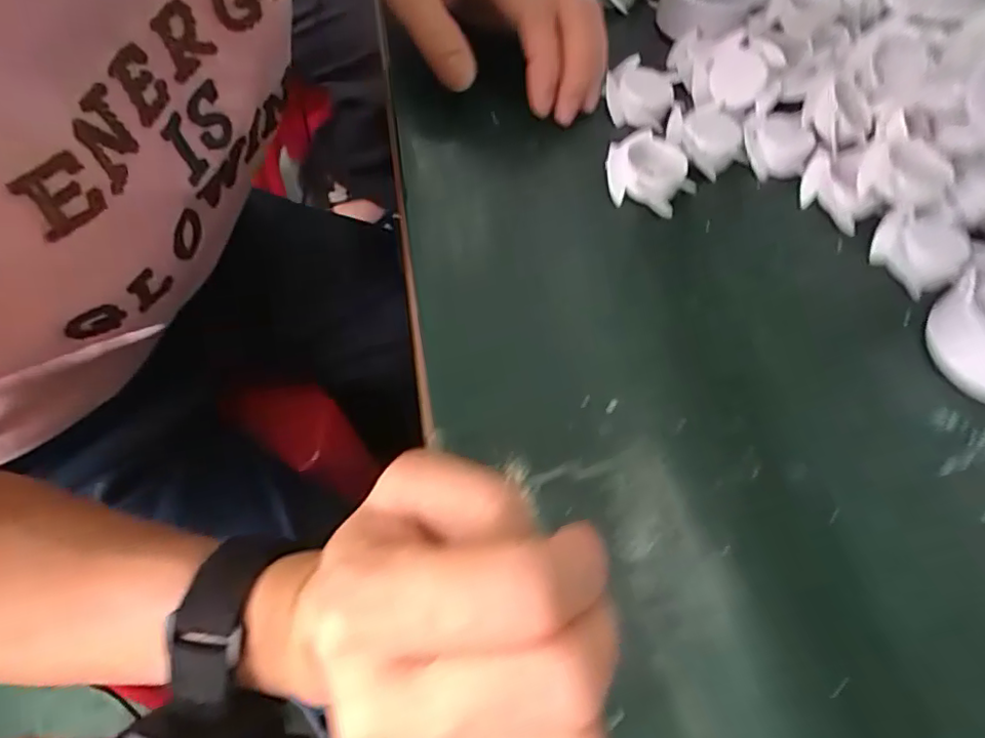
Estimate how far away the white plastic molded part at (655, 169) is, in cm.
26.4
